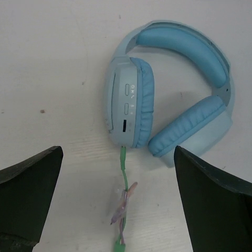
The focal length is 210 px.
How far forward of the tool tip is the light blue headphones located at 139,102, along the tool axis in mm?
85 mm
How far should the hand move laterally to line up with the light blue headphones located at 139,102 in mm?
right by 20 mm
